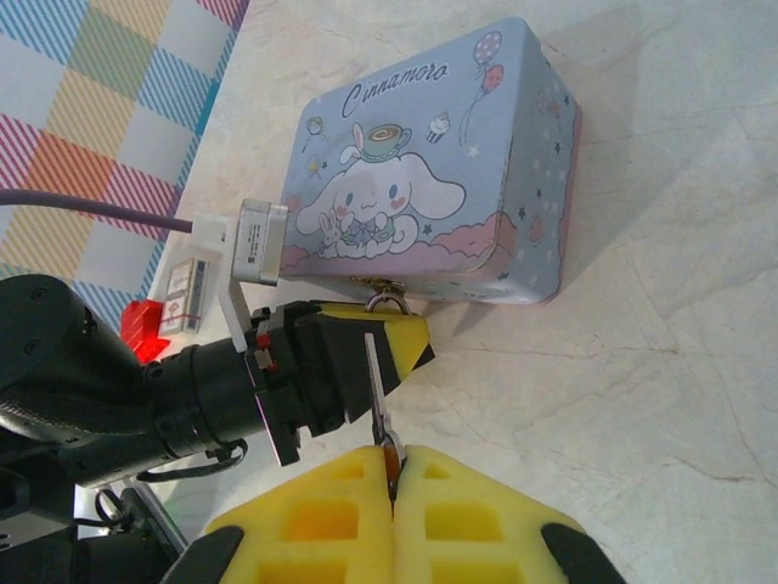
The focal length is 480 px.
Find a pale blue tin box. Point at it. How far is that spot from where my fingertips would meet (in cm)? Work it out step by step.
Where the fingertips would meet: at (391, 474), depth ≈ 9.3 cm
Pale blue tin box: at (430, 173), depth ≈ 23.3 cm
Forward = object depth - fingertip depth = 23.3 - 9.3 = 14.0 cm
Right of the fingertips ≈ 2.2 cm
Down from the fingertips ≈ -9.4 cm
Distance = √(forward² + right² + down²) = √(14.0² + 2.2² + (-9.4)²) = 17.0 cm
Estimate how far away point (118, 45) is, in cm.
63.8
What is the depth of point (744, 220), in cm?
20.7
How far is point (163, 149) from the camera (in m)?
0.700
